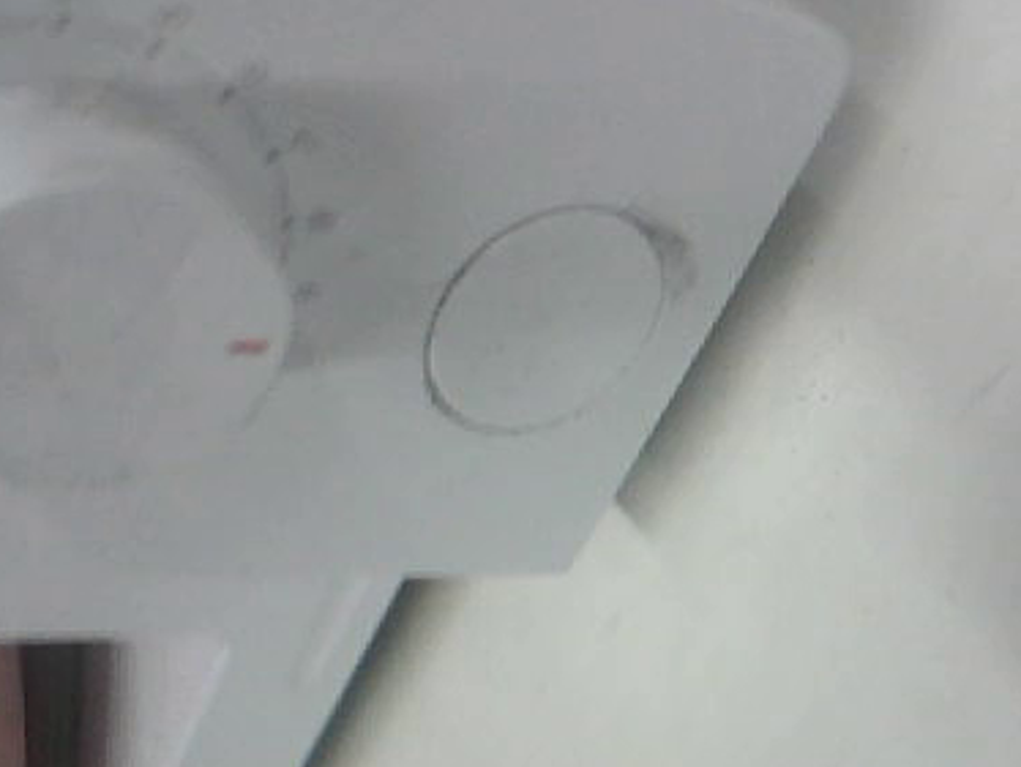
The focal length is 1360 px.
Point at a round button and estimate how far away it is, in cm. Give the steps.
Position in the image: (547, 317)
Edges: (444, 411), (643, 224)
Span in pixels = √((643 − 444)² + (411 − 224)²) = 273 px
True span ≈ 3.6 cm
Distance = focal length × true span / span in pixels = 1360 × 3.6 / 273 = 17.9 cm
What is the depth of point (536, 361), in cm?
18.4
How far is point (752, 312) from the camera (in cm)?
21.6
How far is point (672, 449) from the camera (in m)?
0.229
